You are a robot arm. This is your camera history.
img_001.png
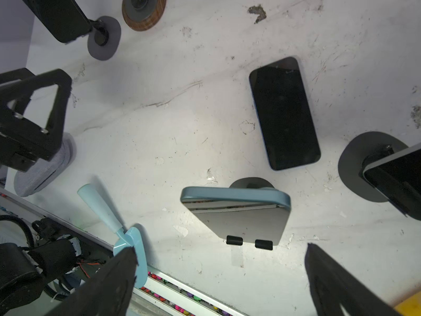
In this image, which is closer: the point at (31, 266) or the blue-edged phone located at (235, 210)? the blue-edged phone located at (235, 210)
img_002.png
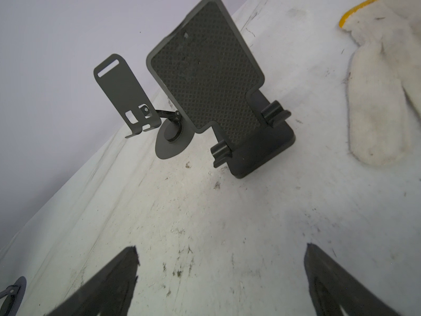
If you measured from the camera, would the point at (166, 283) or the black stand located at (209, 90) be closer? the black stand located at (209, 90)
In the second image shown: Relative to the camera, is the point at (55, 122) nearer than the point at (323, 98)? no
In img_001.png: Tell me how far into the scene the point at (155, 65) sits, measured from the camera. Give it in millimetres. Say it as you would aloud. three hundred twenty-eight millimetres
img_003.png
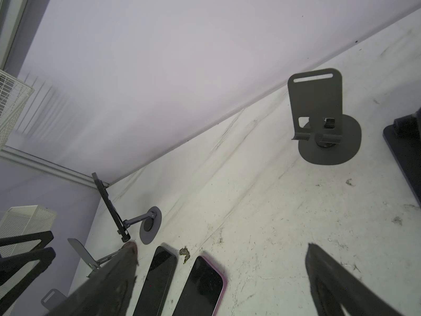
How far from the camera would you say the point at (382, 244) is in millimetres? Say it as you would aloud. one hundred eighty-five millimetres
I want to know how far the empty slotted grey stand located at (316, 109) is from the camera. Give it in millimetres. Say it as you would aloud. two hundred eleven millimetres
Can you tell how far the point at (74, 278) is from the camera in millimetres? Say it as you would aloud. six hundred fifteen millimetres
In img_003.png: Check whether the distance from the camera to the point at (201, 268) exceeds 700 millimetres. no
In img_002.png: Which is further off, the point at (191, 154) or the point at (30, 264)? the point at (30, 264)
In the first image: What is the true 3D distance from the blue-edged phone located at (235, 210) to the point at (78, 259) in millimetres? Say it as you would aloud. four hundred four millimetres
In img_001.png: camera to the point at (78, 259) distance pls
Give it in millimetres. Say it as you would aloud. three hundred sixty-seven millimetres
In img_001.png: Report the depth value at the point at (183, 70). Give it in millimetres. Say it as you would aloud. three hundred ten millimetres
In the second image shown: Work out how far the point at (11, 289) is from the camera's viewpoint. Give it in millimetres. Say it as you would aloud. three hundred fifty millimetres
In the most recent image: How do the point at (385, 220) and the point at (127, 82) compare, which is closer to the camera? the point at (385, 220)
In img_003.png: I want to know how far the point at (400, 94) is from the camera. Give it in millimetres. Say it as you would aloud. two hundred twenty-six millimetres
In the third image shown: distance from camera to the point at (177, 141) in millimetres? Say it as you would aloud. five hundred seventy-six millimetres
